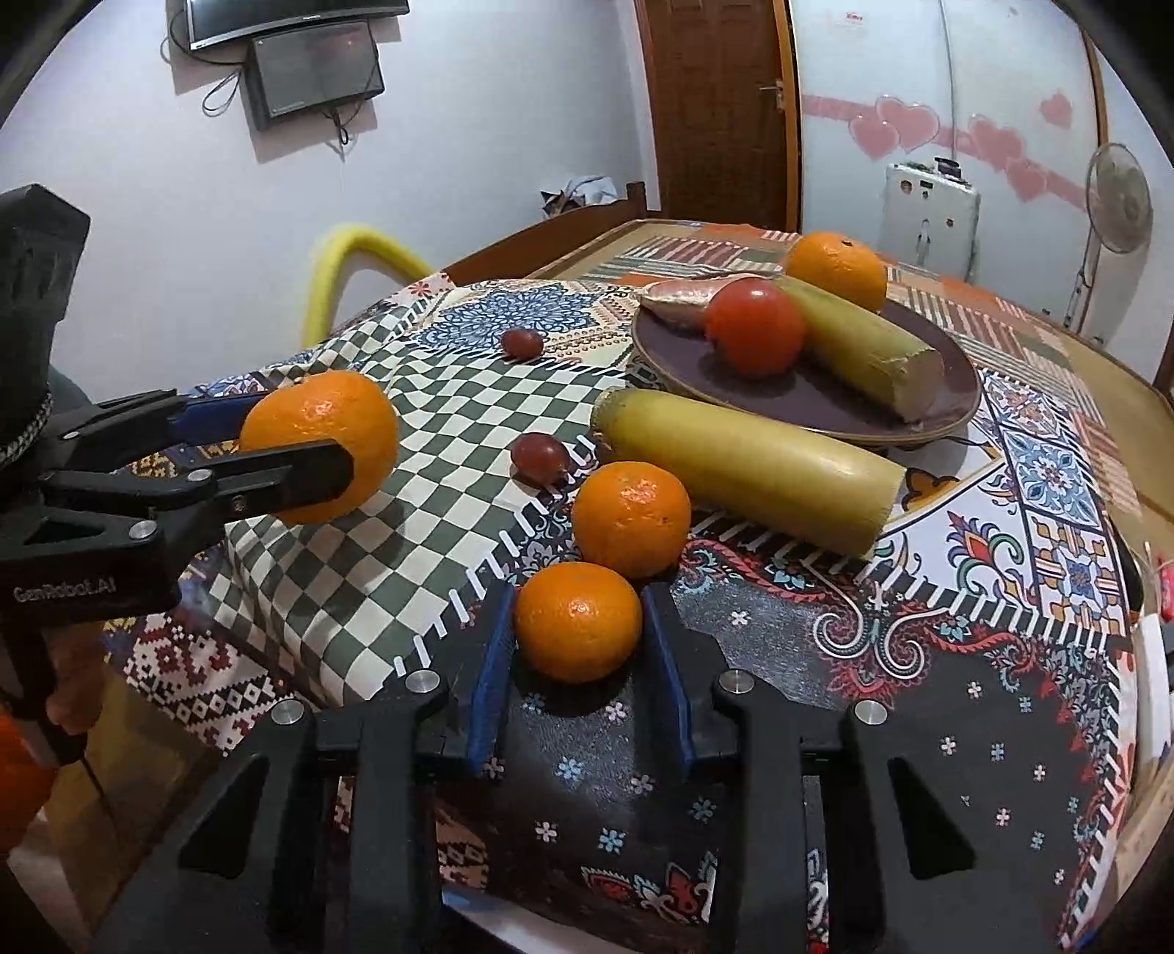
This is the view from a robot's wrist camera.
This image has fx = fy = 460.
Quick one: the small orange mandarin or the dark brown round plate, which is farther out from the camera?
(A) the dark brown round plate
(B) the small orange mandarin
A
Tell me the distance between the red tomato seen at (755, 329) and the dark brown round plate seen at (954, 373).
(A) 2 inches
(B) 5 inches
B
Next, the distance between the pale pink peeled fruit segment seen at (682, 296) and the dark red date-like fruit seen at (540, 453).
(A) 5 inches
(B) 8 inches
A
I'm trying to tell which is farther from the camera, the pale pink peeled fruit segment or the red tomato.
(A) the red tomato
(B) the pale pink peeled fruit segment
B
